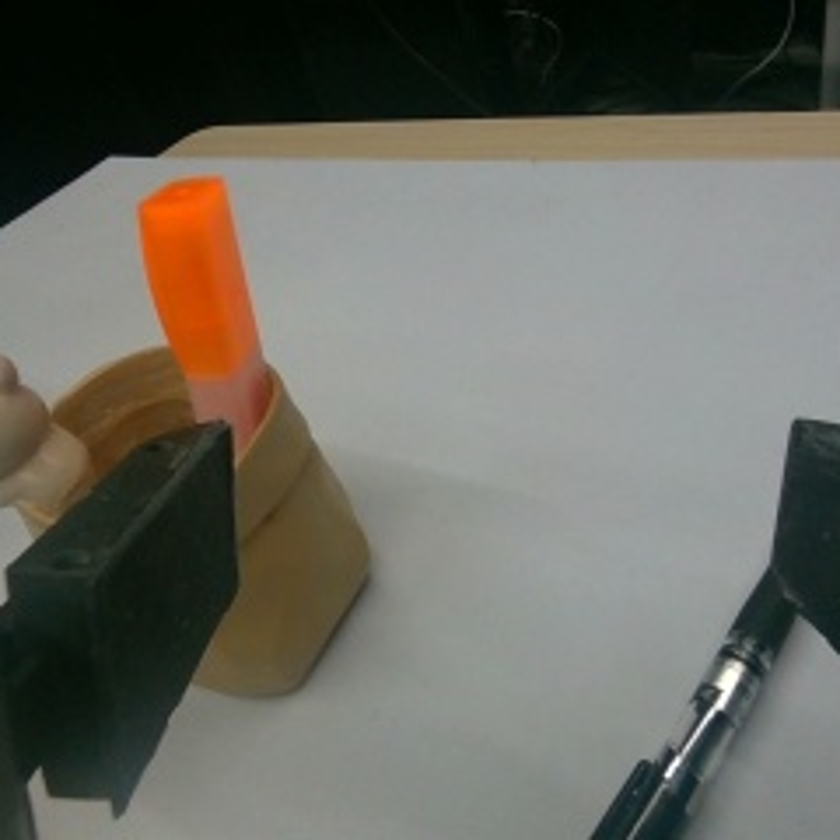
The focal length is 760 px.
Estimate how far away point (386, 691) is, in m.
0.204
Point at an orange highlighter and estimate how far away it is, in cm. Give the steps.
Pixel: (204, 292)
Edges: (161, 328), (250, 307)
Apparent span = √((250 − 161)² + (328 − 307)²) = 91 px
Physical span ≈ 2.0 cm
Distance = focal length × physical span / apparent span = 760 × 2.0 / 91 = 16.7 cm
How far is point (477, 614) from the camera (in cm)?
21.4
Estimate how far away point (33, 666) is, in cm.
6.3
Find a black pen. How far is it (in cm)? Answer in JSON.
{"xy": [705, 719], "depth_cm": 16.8}
